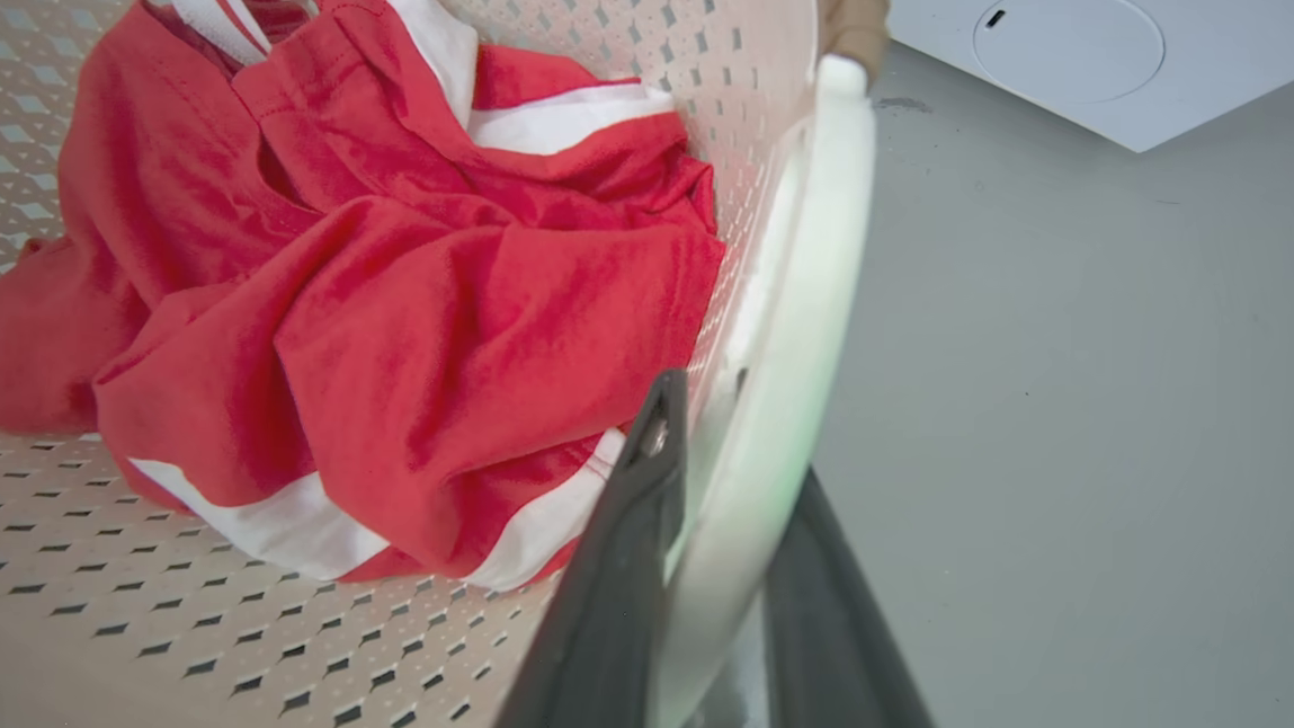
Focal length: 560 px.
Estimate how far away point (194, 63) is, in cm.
19.5
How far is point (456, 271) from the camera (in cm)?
17.8
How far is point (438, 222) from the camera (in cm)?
19.1
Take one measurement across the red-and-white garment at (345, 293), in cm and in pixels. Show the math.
True size ≈ 19.8 cm
Edge pixels: (227, 537), (473, 33)
Size in pixels = √((473 - 227)² + (537 - 33)²) = 561 px
